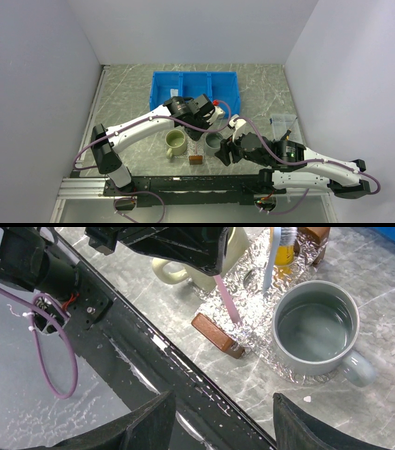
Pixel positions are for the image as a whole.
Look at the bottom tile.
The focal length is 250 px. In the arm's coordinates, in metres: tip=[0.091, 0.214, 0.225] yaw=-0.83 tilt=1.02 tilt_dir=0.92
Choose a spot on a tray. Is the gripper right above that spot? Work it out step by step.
Tray: pixel (255, 308)
Spot straight below the gripper: (270, 396)
Error right in the image ≈ -0.009 m
Error up in the image ≈ 0.106 m
Image right, in the arm's axes = (cos(yaw), sin(yaw)) = (cos(-0.83), sin(-0.83)) = (0.675, -0.738)
Image up, in the arm's axes = (-sin(yaw), cos(yaw)) = (0.738, 0.675)
Move = error right × image right + error up × image up = -0.009 × (0.675, -0.738) + 0.106 × (0.738, 0.675) = (0.072, 0.078) m
New position = tip + move = (0.091, 0.214) + (0.072, 0.078) = (0.163, 0.292) m
Length of the move = √(0.072² + 0.078²) = 0.106 m
Lined up (within 0.02 m)? 0.106 ≥ 0.02, so no
